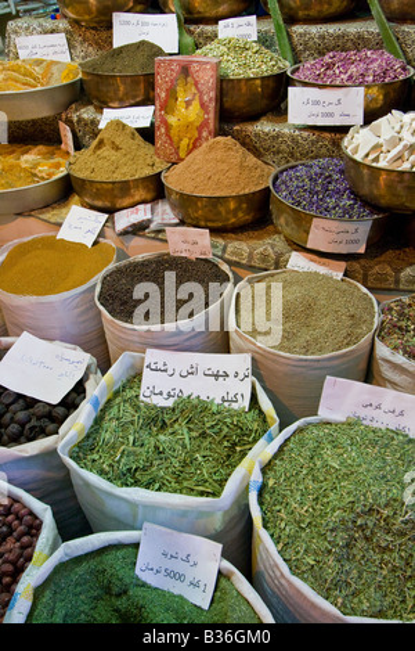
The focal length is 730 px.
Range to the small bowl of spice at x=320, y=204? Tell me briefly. Around 5.5ft.
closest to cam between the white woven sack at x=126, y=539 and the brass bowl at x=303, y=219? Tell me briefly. The white woven sack is the nearer one.
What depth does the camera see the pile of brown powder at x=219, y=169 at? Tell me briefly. I'd say 5.9ft.
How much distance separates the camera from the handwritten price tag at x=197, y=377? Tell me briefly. It's 5.0ft away.
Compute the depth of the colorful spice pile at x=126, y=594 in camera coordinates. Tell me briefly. Close to 4.1ft.
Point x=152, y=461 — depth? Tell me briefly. 4.6ft or so.
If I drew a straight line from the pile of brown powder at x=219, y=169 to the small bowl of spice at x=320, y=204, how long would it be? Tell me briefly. About 1.0ft apart.
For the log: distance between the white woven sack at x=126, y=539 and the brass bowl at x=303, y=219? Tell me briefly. It comes to 2.6ft.
